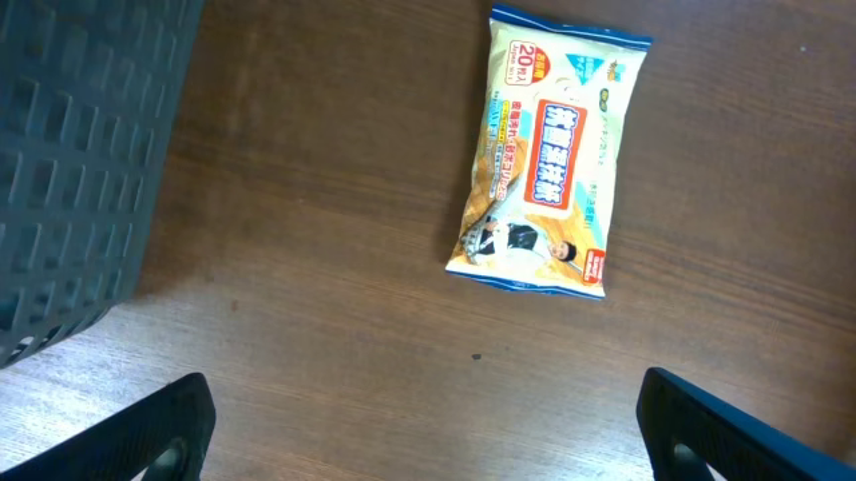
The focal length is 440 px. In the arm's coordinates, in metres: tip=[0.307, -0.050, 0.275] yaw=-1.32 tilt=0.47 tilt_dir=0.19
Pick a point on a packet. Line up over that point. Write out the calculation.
Packet: at (563, 68)
Spot straight below the gripper: (417, 283)
Error right in the image ≈ 0.117 m
Error up in the image ≈ 0.179 m
Image right, in the arm's axes = (cos(yaw), sin(yaw)) = (cos(-1.32), sin(-1.32)) = (0.248, -0.969)
Image up, in the arm's axes = (-sin(yaw), cos(yaw)) = (0.969, 0.248)
Move = error right × image right + error up × image up = 0.117 × (0.248, -0.969) + 0.179 × (0.969, 0.248) = (0.202, -0.069) m
New position = tip + move = (0.307, -0.050) + (0.202, -0.069) = (0.509, -0.119) m
Distance to move = √(0.202² + (-0.069)²) = 0.213 m
Lined up before the move (within 0.02 m)? 0.213 ≥ 0.02, so no
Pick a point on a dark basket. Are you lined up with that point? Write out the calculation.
Dark basket: at (94, 52)
Spot straight below the gripper: (417, 283)
Error right in the image ≈ -0.186 m
Error up in the image ≈ 0.141 m
Image right, in the arm's axes = (cos(yaw), sin(yaw)) = (cos(-1.32), sin(-1.32)) = (0.248, -0.969)
Image up, in the arm's axes = (-sin(yaw), cos(yaw)) = (0.969, 0.248)
Move = error right × image right + error up × image up = -0.186 × (0.248, -0.969) + 0.141 × (0.969, 0.248) = (0.091, 0.215) m
New position = tip + move = (0.307, -0.050) + (0.091, 0.215) = (0.398, 0.165) m
Distance to move = √(0.091² + 0.215²) = 0.233 m
Lined up (within 0.02 m)? 0.233 ≥ 0.02, so no
